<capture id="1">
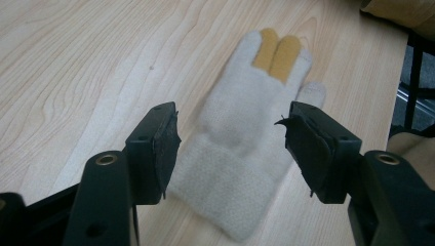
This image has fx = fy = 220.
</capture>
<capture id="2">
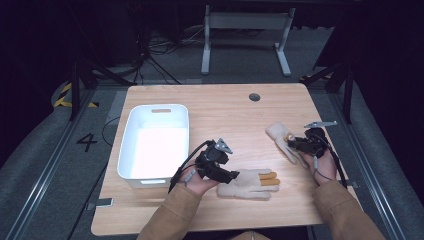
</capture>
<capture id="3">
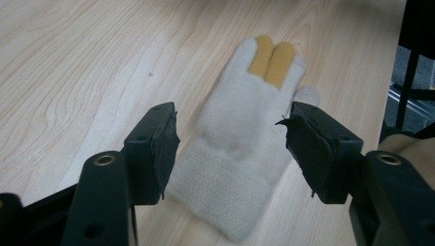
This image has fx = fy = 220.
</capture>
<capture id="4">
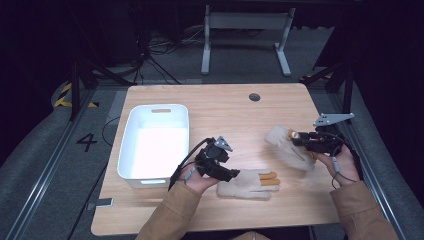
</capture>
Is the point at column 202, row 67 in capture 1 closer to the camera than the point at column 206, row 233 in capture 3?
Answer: no
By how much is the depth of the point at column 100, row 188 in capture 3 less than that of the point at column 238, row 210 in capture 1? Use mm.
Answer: 99 mm
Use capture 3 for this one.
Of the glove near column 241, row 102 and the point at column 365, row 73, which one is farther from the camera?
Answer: the point at column 365, row 73
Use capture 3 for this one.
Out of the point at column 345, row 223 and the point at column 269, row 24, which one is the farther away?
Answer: the point at column 269, row 24
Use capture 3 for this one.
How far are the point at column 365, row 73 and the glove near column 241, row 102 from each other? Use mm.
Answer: 177 mm
